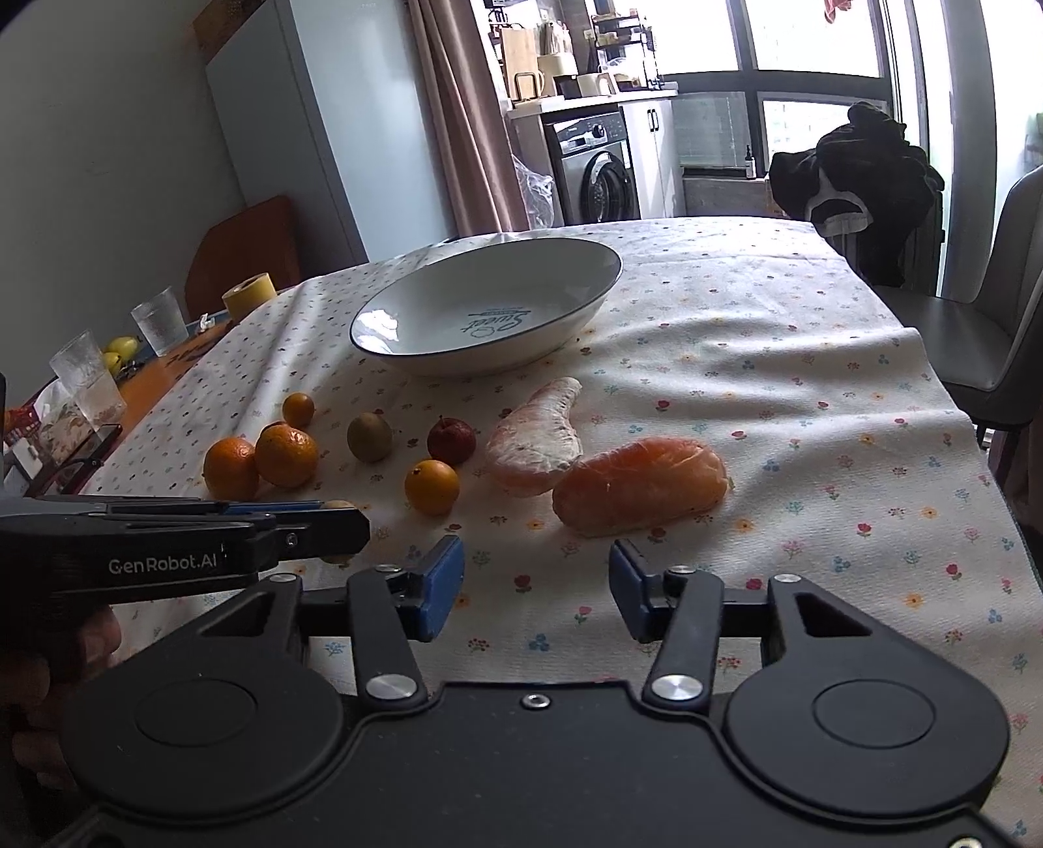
approx. length of the peeled orange-coloured segment at pixel x=653, y=481 - 74 mm
depth reading for the small orange at pixel x=229, y=469 - 247 mm
the peeled orange-coloured segment at pixel x=653, y=481 breadth - 36 mm
the red fruit at pixel x=450, y=439 or the yellow tape roll farther away - The yellow tape roll
